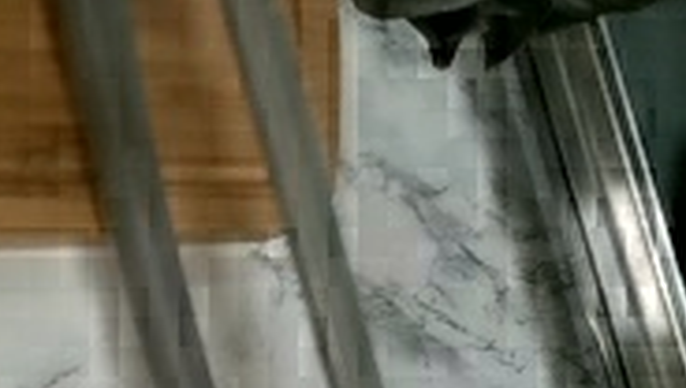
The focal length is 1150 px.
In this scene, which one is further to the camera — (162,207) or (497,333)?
(497,333)

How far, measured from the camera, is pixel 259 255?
1.224 ft

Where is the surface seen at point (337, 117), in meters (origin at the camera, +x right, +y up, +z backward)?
(-0.002, 0.026, -0.388)

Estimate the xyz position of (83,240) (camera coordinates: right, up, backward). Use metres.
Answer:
(-0.075, -0.013, -0.329)

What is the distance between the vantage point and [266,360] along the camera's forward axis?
0.366m

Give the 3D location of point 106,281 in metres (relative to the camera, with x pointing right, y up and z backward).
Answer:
(-0.071, -0.026, -0.339)

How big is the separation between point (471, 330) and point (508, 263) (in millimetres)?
34

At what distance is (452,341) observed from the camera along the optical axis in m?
0.415

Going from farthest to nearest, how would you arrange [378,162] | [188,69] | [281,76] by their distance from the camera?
[378,162] → [188,69] → [281,76]

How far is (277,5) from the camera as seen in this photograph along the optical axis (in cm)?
30.3

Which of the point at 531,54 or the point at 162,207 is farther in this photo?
the point at 531,54

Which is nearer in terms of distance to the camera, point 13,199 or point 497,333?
point 13,199

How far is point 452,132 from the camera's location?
1.439 feet

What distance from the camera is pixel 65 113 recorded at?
1.068ft

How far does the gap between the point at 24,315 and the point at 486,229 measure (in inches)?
7.32

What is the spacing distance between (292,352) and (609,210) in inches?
5.21

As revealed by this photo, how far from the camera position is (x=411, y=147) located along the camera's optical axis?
425 millimetres

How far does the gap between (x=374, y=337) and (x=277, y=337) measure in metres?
0.040

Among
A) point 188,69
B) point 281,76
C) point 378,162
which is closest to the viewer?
point 281,76

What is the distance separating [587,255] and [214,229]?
0.515 feet

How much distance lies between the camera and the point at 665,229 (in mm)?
417

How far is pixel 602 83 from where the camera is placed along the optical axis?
0.420 meters

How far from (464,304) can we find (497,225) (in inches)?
1.44
